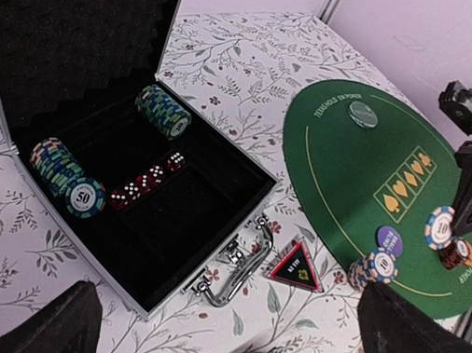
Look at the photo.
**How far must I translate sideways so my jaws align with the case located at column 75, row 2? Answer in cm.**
It's 12.7 cm left.

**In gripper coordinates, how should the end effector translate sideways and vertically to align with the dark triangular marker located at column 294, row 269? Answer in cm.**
Shift 6.8 cm right and 16.8 cm down.

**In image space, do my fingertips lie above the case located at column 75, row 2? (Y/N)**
N.

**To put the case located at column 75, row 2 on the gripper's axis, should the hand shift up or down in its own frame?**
For pointing at the case located at column 75, row 2, the required vertical shift in the end effector's frame is up.

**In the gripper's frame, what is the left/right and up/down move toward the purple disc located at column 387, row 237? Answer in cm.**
It's 21.0 cm right and 18.9 cm down in the gripper's frame.

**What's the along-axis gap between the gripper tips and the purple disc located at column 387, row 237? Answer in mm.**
Something like 223 mm.

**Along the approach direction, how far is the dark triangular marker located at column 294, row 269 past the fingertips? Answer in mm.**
Close to 162 mm.

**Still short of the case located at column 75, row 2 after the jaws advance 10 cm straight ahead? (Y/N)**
Y.

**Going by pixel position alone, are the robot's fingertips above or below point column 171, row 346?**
The robot's fingertips appear above point column 171, row 346 in the image.

